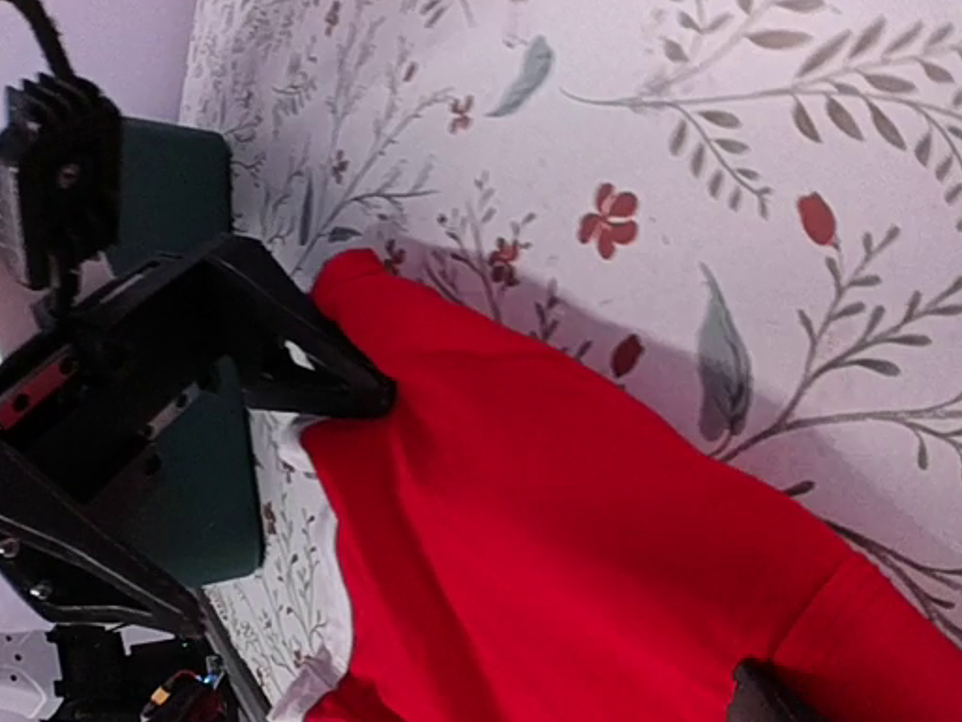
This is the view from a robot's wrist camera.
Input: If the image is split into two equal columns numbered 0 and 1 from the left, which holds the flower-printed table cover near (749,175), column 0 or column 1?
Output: Column 1.
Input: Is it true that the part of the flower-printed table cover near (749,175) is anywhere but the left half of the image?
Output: Yes.
